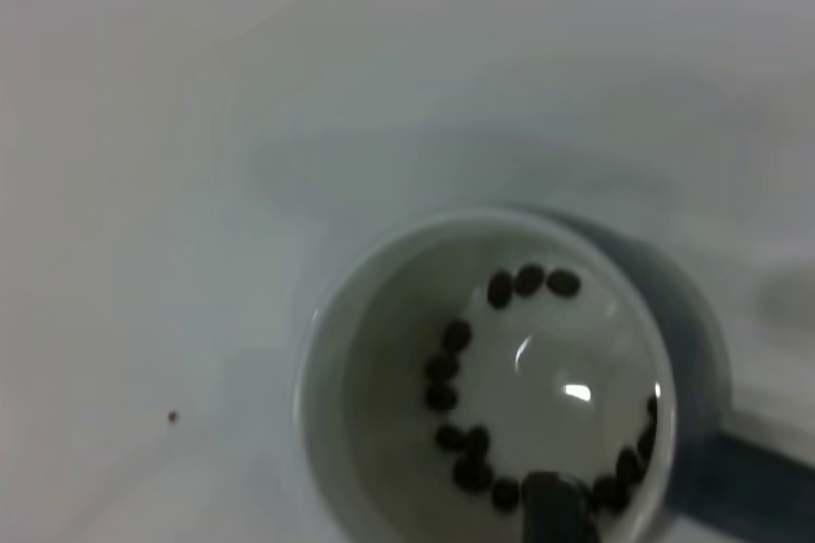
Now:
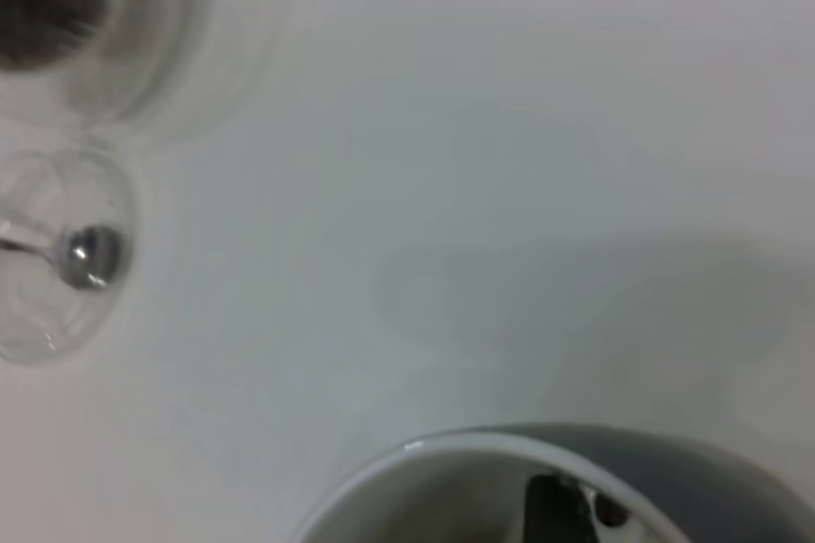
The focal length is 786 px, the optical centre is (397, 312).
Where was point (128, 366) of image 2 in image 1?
out of view
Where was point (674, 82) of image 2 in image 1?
out of view
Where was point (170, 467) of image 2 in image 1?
out of view
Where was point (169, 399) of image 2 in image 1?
out of view
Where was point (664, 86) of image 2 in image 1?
out of view
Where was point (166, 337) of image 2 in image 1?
out of view
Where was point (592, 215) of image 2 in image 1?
[173, 39]
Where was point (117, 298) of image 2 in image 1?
out of view
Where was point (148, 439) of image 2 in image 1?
out of view
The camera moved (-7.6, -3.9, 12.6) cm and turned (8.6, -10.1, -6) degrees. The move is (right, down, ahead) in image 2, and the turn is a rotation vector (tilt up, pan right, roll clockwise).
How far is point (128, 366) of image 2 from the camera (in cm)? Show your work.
In image 1: out of view, so can't triangulate
Depth by eye ≈ 30.2 cm
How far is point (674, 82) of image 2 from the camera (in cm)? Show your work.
In image 1: out of view, so can't triangulate
Depth by eye ≈ 21.3 cm
